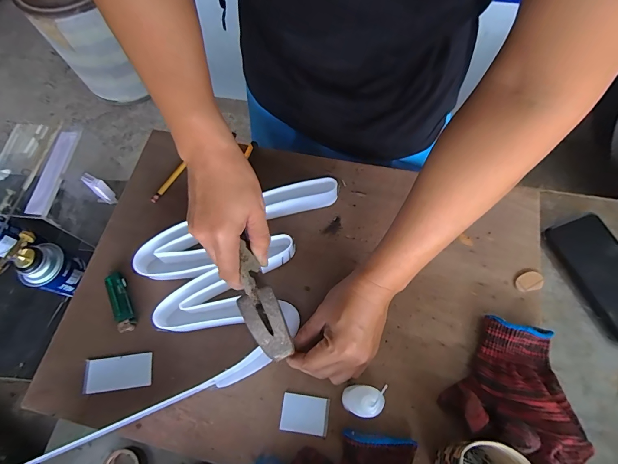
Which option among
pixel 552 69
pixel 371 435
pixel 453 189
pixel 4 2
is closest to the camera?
pixel 552 69

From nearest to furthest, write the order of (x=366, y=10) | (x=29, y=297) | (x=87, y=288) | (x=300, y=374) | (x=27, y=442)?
(x=366, y=10) → (x=300, y=374) → (x=87, y=288) → (x=29, y=297) → (x=27, y=442)

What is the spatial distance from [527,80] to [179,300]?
1.365ft

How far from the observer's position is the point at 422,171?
1.183 ft

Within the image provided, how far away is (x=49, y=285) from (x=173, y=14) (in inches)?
17.36

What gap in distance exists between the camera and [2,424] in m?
1.038

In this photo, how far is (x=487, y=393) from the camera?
0.386 m

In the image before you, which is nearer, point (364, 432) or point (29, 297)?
point (364, 432)

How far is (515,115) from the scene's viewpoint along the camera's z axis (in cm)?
28.3

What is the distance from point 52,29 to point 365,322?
153.4cm

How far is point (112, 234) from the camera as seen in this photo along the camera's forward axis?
49.7 cm

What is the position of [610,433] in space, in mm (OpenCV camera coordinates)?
(342, 228, 392)

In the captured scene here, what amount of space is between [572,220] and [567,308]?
0.415ft

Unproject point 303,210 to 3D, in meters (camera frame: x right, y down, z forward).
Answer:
(-0.008, -0.030, 0.487)

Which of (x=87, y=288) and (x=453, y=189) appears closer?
(x=453, y=189)

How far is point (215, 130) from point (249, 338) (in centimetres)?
25.8

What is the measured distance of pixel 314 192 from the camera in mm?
473

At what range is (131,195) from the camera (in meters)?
0.517

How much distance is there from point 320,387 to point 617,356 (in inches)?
14.47

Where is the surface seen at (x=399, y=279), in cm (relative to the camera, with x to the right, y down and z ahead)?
(10.0, 5.2, 37.9)

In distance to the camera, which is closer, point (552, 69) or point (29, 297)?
point (552, 69)

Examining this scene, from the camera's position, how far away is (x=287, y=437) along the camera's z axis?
1.290 ft

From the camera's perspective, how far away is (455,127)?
1.094 feet
